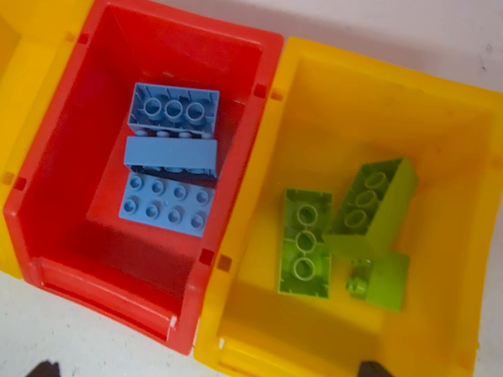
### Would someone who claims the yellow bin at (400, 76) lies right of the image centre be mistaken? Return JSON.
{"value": "no"}

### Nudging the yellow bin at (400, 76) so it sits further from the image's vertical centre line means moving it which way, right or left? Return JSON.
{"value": "right"}

